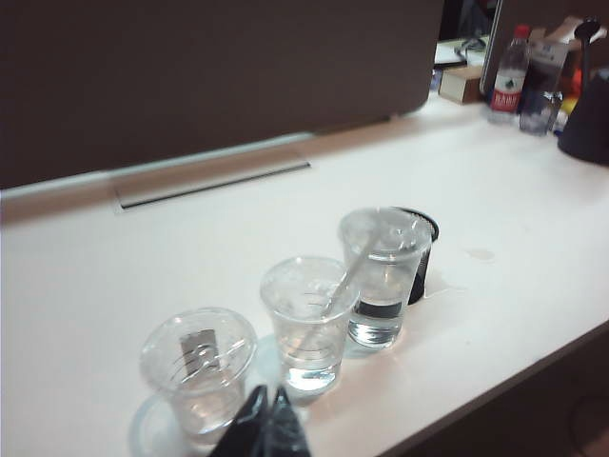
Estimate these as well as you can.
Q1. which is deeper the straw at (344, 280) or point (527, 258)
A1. point (527, 258)

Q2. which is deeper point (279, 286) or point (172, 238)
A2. point (172, 238)

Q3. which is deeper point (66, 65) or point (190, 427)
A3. point (66, 65)

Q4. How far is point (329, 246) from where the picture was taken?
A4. roughly 675 mm

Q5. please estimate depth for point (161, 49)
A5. roughly 770 mm

